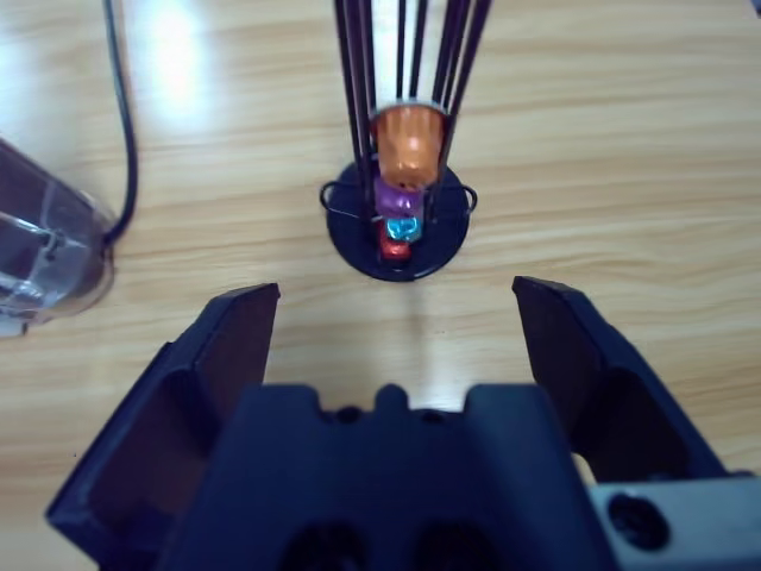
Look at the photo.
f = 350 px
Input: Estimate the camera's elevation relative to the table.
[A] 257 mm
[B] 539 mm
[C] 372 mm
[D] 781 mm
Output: A
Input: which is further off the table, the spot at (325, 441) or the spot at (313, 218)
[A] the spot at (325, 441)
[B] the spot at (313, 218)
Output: A
